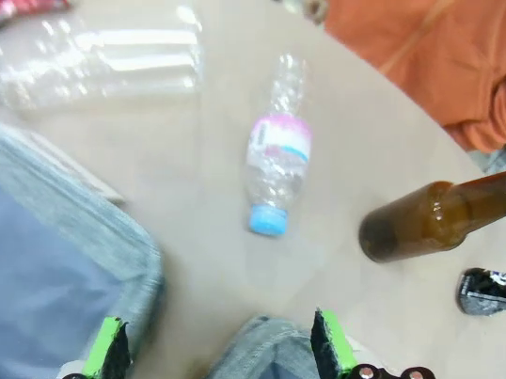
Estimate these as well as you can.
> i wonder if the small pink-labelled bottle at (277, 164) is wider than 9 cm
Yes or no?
No
